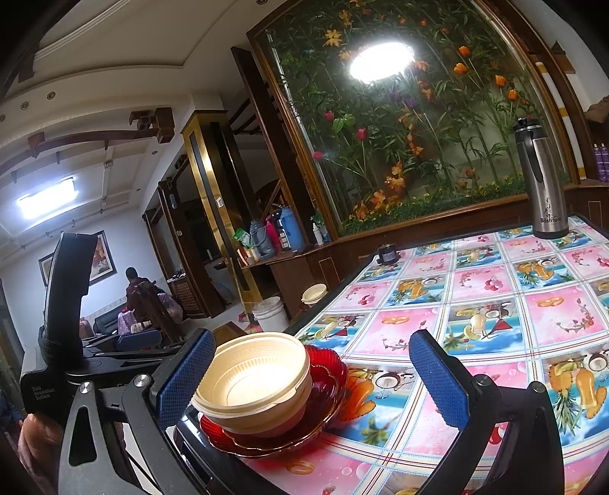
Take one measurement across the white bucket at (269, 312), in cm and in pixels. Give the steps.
Physical size: about 26.5 cm
Opposite edges: (258, 320), (285, 311)
Apparent size = sqrt((285 - 258)^2 + (320 - 311)^2) = 28 px
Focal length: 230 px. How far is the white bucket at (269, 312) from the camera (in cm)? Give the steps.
Distance = focal length * physical size / apparent size = 230 * 26.5 / 28 = 217.7 cm
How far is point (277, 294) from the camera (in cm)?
234.0
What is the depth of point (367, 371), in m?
0.298
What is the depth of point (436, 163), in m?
1.181
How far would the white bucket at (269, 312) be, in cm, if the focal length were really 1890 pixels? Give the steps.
Distance = focal length * physical size / apparent size = 1890 * 26.5 / 28 = 1788.8 cm
